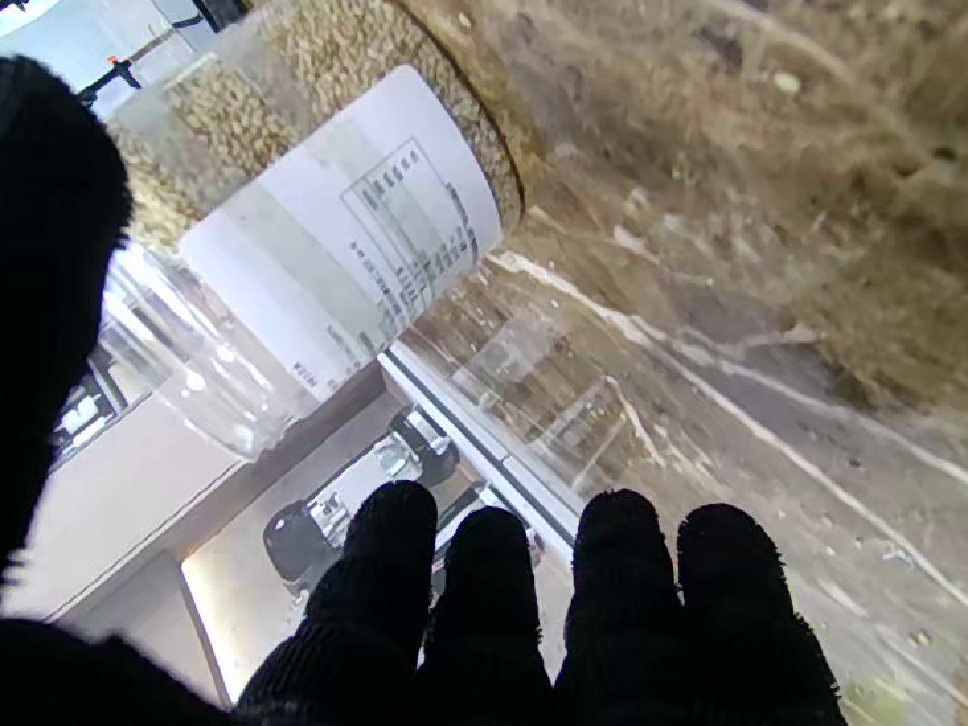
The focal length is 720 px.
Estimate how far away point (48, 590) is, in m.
0.87
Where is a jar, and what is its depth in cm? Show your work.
Pixel: (325, 185)
Edges: (141, 322), (449, 62)
Span in pixels = √((449 - 141)² + (322 - 62)²) = 403 px
Actual span ≈ 8.3 cm
Depth = focal length · actual span / span in pixels = 720 · 8.3 / 403 = 14.8 cm
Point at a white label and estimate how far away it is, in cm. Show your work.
Pixel: (360, 225)
Edges: (246, 325), (461, 136)
Span in pixels = √((461 - 246)² + (325 - 136)²) = 286 px
Actual span ≈ 5.9 cm
Depth = focal length · actual span / span in pixels = 720 · 5.9 / 286 = 14.9 cm
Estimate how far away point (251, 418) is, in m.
0.16
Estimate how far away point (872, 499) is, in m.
0.15
